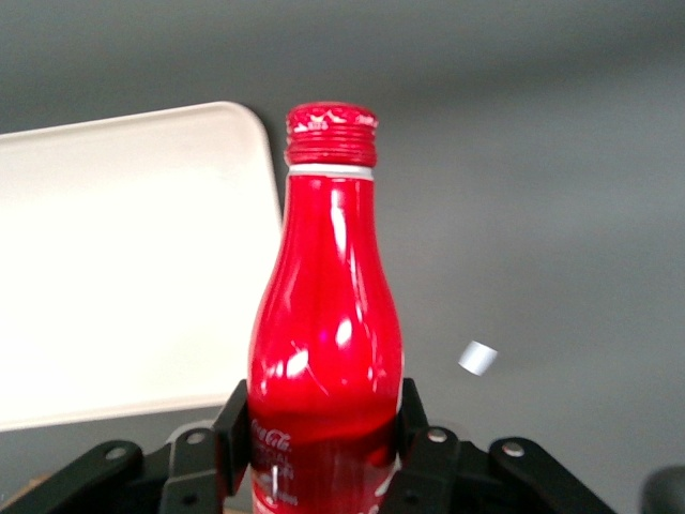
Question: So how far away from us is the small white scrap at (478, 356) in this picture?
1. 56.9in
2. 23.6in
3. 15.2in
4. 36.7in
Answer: 3

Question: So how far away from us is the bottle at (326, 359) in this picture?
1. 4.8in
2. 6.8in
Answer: 1

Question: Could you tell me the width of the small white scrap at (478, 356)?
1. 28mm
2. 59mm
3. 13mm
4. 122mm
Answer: 1

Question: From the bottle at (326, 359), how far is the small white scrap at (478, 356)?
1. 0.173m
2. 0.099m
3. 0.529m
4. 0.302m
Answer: 4

